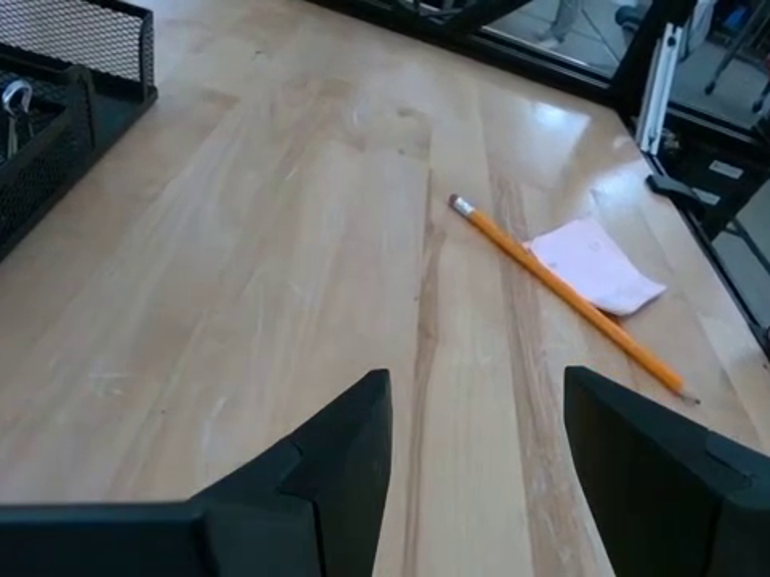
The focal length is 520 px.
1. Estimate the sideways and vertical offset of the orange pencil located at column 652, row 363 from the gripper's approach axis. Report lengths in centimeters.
right by 10.9, down by 7.3
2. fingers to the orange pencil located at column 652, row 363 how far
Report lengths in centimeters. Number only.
19.9
